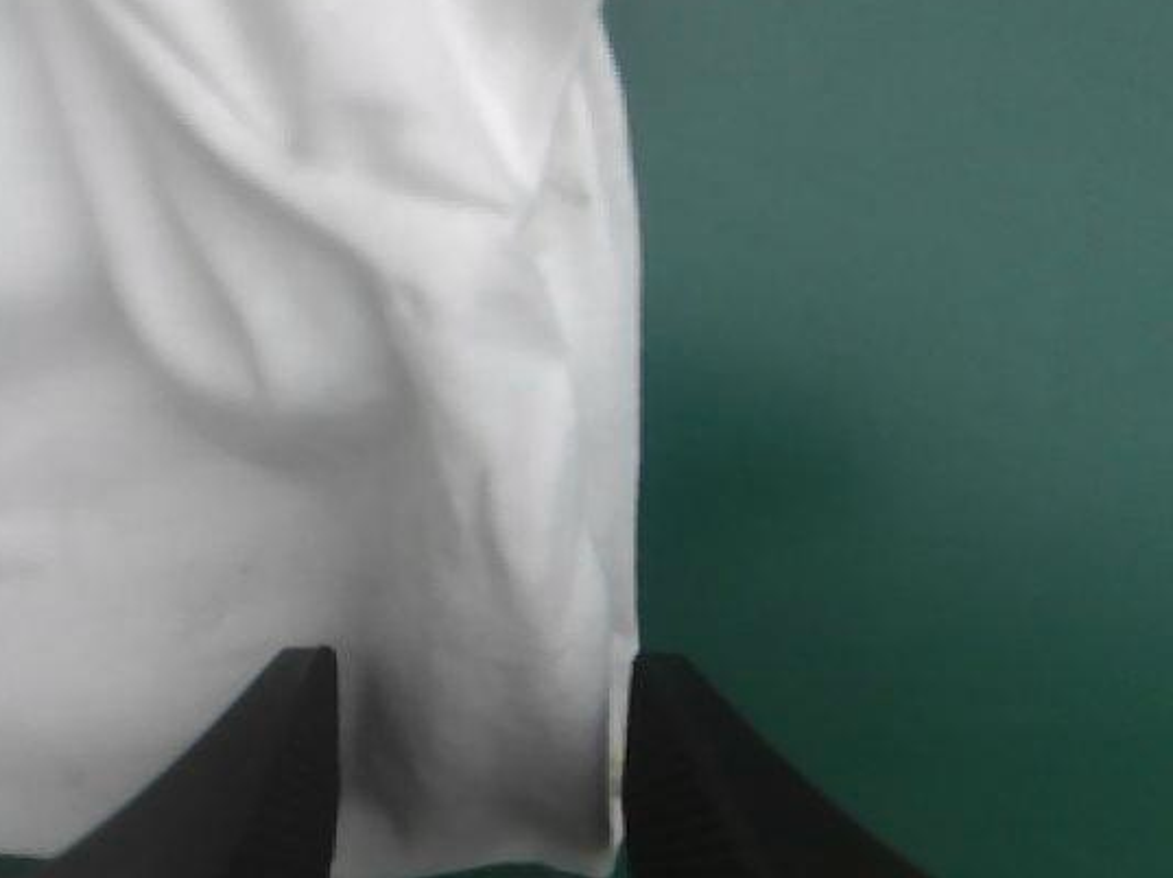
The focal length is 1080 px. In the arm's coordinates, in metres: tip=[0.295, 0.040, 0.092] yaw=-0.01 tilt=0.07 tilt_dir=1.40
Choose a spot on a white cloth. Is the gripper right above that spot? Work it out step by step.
White cloth: at (208, 293)
Spot straight below the gripper: (483, 723)
Gap right in the image ≈ -0.029 m
Gap up in the image ≈ 0.048 m
Image right, in the arm's axes = (cos(yaw), sin(yaw)) = (cos(-0.01), sin(-0.01)) = (1.000, -0.010)
Image up, in the arm's axes = (-sin(yaw), cos(yaw)) = (0.010, 1.000)
Move = gap right * image right + gap up * image up = -0.029 * (1.000, -0.010) + 0.048 * (0.010, 1.000) = (-0.029, 0.048) m
Goal = tip + move = (0.295, 0.040) + (-0.029, 0.048) = (0.266, 0.088) m
Length of the move = sqrt((-0.029)^2 + 0.048^2) = 0.056 m
Lined up (within 0.02 m)? 0.056 >= 0.02, so no
